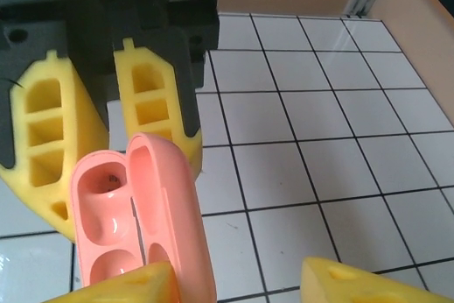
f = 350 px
**Determine how far the end effector tips are from the open lid located at (174, 226).**
Something like 1 inch.

